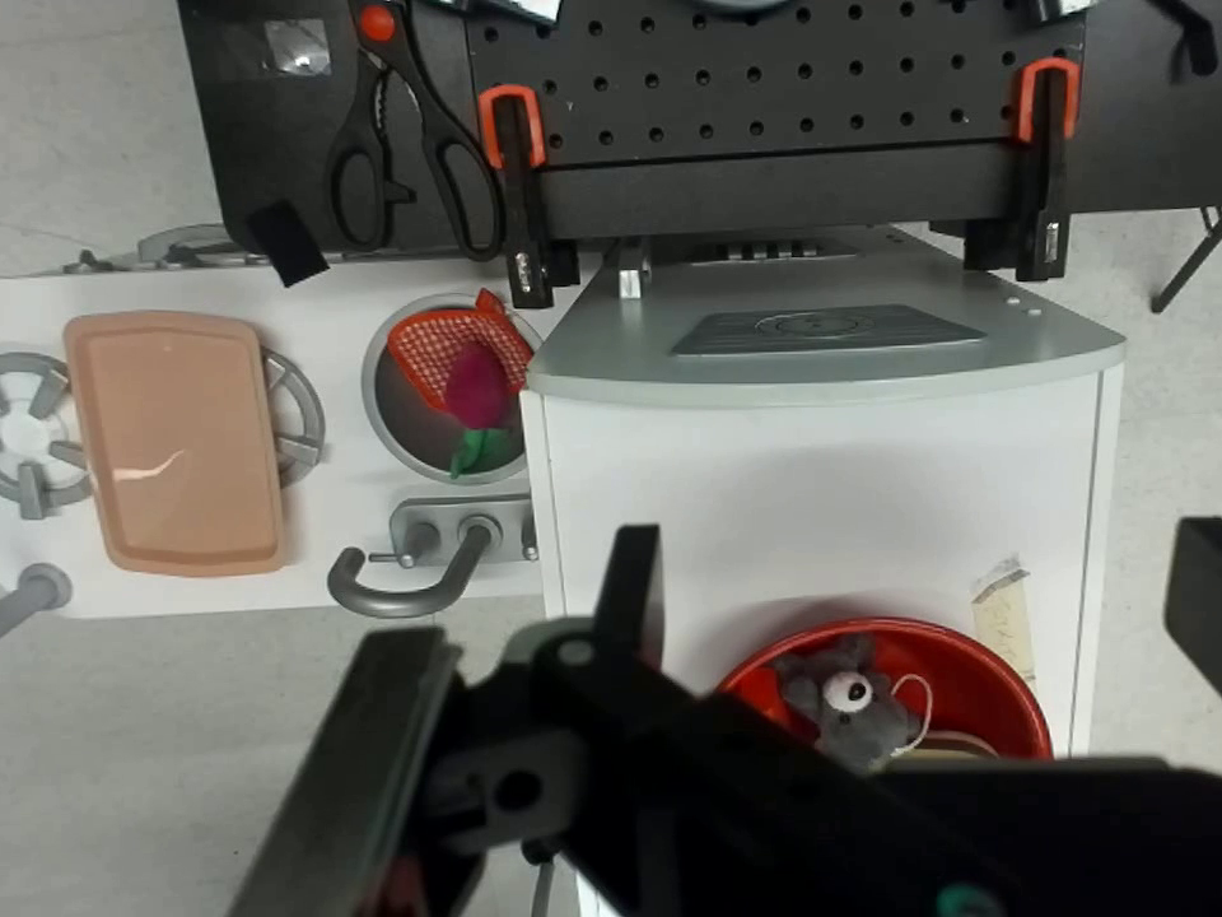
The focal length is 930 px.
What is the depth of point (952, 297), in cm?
51.6
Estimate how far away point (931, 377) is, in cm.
35.2
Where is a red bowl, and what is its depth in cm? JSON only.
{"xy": [988, 708], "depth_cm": 41.3}
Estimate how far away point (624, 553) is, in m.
0.142
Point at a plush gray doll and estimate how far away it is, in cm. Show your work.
Pixel: (835, 692)
Edge pixels: (813, 722), (887, 678)
Span in pixels = sqrt((887 - 813)^2 + (722 - 678)^2) = 86 px
Physical span: about 3.7 cm
Distance = focal length * physical span / span in pixels = 930 * 3.7 / 86 = 40.0 cm
